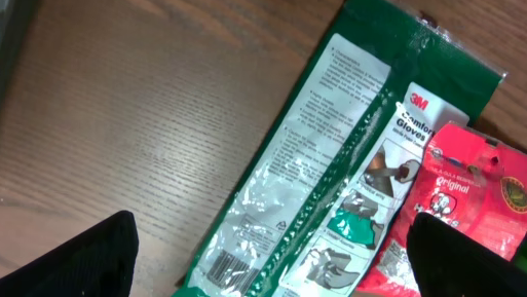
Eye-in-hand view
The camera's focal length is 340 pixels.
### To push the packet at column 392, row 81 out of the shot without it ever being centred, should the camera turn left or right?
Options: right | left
left

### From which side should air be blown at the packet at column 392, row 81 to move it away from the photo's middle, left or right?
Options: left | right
left

